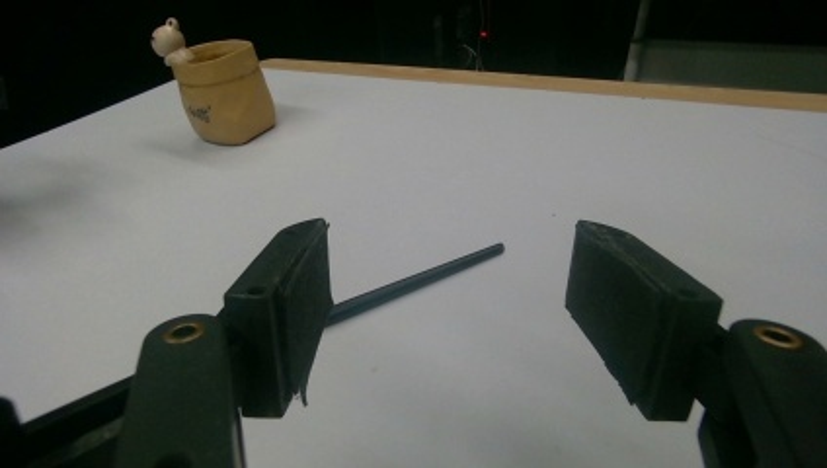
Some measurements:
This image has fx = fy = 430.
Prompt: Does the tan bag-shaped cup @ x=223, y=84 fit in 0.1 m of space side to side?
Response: Yes

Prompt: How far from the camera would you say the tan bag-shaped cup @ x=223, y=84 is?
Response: Around 0.363 m

